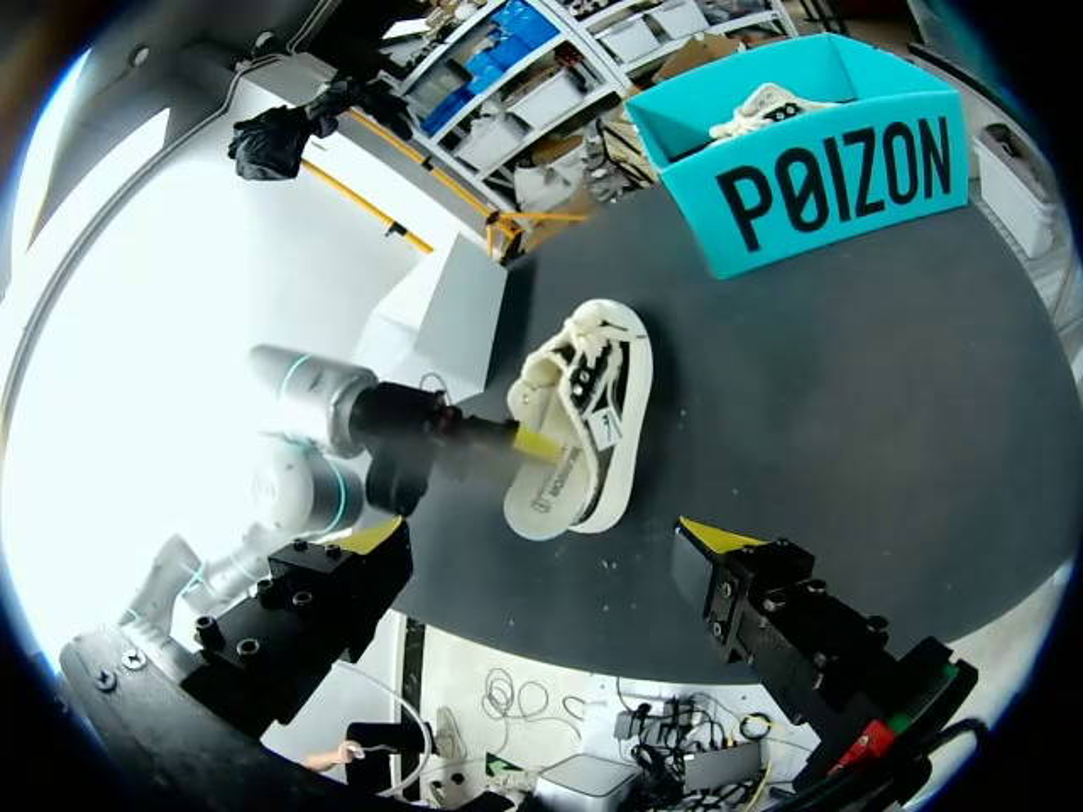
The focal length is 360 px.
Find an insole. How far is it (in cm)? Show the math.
Location: (547, 498)
Edge pixels: (526, 460), (589, 489)
Size in the image = √((589 − 526)² + (489 − 460)²) = 69 px
Physical size ≈ 6.0 cm
Distance = focal length × physical size ÷ size in the image = 360 × 6.0 ÷ 69 = 31.3 cm
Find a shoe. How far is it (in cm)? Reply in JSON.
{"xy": [581, 393], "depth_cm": 30.6}
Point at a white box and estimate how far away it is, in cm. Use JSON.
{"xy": [559, 93], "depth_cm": 146.0}
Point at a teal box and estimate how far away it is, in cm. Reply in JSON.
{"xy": [757, 173], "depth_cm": 22.8}
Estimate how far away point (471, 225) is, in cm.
218.1
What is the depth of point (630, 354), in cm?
33.3
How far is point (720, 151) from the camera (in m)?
0.22
